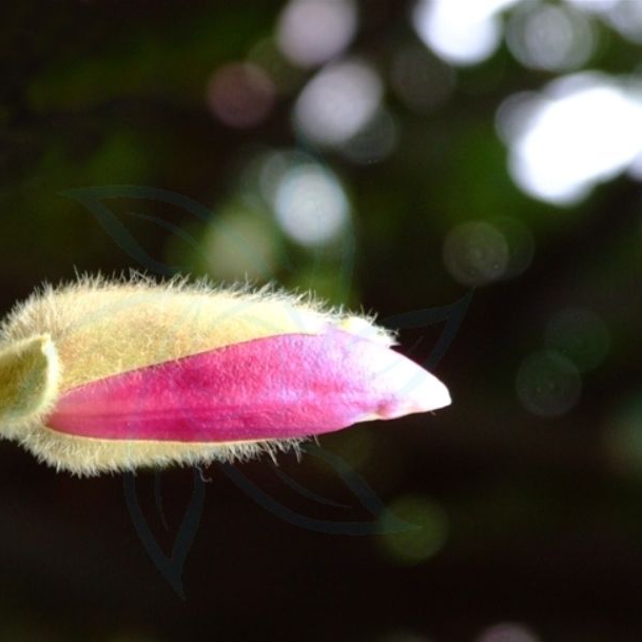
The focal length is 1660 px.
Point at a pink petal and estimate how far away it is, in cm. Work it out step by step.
Position in the image: (252, 391)
Edges: (50, 416), (432, 375)
Size in pixels = sqrt((432 - 50)**2 + (416 - 375)**2) = 384 px
Physical size ~ 3.5 cm
Depth = focal length * physical size / size in pixels = 1660 * 3.5 / 384 = 15.1 cm
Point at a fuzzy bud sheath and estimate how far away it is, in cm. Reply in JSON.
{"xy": [179, 375], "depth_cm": 15.0}
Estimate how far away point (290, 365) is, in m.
0.15
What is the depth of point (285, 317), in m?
0.15
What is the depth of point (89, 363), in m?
0.15
